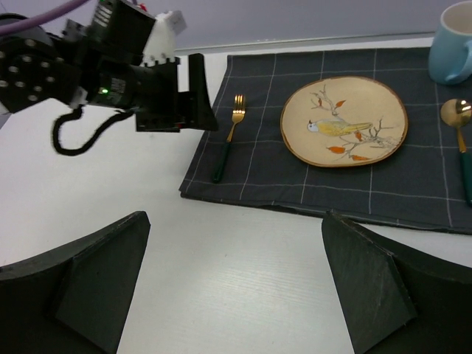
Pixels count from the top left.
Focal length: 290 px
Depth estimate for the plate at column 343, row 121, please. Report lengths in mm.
490 mm
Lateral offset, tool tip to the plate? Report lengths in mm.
184 mm right
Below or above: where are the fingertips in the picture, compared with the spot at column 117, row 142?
below
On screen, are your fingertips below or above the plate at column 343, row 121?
below
